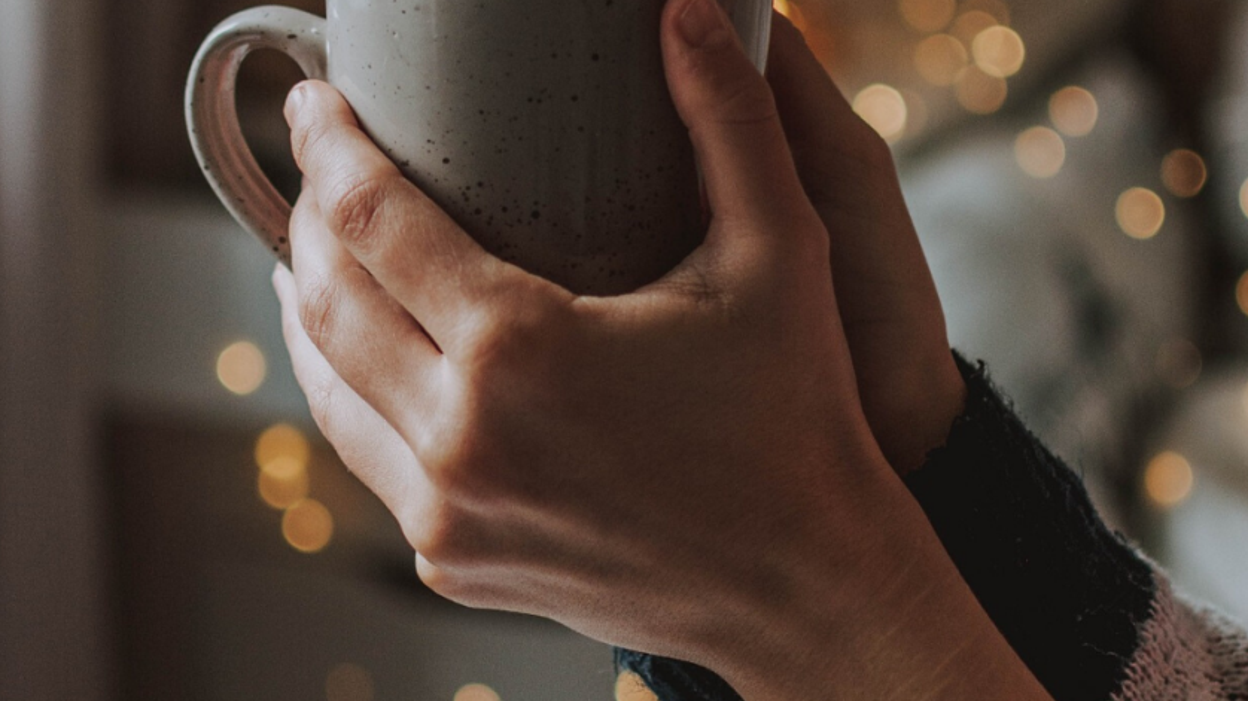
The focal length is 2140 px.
### How far away from the viewer does the ceramic mug at x=507, y=69 sit?
(A) 8.5 inches
(B) 4.4 inches
(C) 16.3 inches
(D) 2.3 inches
(C) 16.3 inches

### How far away from the viewer does the point at x=709, y=582 sit?
(A) 15.9 inches
(B) 7.0 inches
(C) 4.7 inches
(D) 10.6 inches
(A) 15.9 inches

### How far away from the viewer does the point at x=658, y=155 sit?
(A) 132.5 inches
(B) 16.9 inches
(C) 66.7 inches
(D) 33.6 inches
(B) 16.9 inches

### How far away from the viewer does the point at x=526, y=438 sit?
(A) 15.6 inches
(B) 8.4 inches
(A) 15.6 inches

### How far away from the viewer does the point at x=381, y=115 sit?
(A) 17.0 inches
(B) 25.2 inches
(A) 17.0 inches

